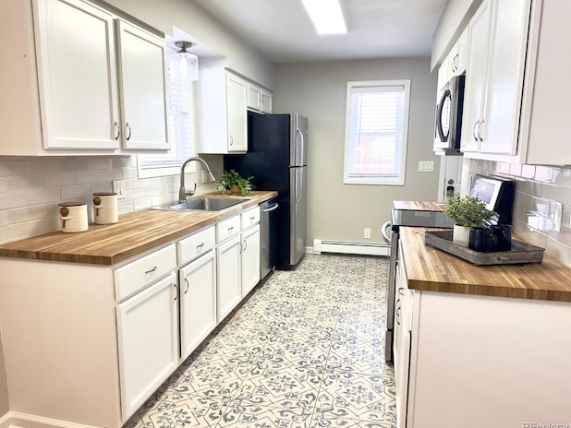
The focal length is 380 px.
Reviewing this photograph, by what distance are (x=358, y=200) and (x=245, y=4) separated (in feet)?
8.83

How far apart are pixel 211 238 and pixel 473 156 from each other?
1.63 m

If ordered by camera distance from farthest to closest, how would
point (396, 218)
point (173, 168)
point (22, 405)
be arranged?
point (173, 168), point (396, 218), point (22, 405)

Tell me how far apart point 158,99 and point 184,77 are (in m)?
0.80

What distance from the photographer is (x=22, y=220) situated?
182cm

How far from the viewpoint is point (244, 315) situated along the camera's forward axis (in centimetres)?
309

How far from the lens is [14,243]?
5.66 feet

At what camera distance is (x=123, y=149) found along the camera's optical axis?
210cm

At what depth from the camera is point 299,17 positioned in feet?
10.1

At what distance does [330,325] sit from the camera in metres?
2.92

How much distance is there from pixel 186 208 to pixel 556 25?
258 centimetres

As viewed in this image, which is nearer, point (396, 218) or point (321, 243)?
point (396, 218)

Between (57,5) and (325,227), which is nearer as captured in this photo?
(57,5)

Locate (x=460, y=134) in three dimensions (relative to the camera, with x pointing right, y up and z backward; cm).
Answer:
(101, 46, -222)

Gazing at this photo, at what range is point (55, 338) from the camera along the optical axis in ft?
5.58

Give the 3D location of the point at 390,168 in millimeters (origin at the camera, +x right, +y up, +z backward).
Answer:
(1276, 556, -4663)

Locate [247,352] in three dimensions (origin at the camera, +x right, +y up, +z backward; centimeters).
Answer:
(-25, -91, -252)

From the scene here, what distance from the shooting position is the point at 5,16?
1543mm

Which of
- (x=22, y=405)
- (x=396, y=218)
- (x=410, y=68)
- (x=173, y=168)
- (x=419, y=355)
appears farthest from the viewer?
(x=410, y=68)

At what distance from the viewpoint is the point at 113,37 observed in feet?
6.47

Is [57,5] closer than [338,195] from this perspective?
Yes

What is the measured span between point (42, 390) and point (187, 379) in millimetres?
731

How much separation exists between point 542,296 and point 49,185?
2.20 meters
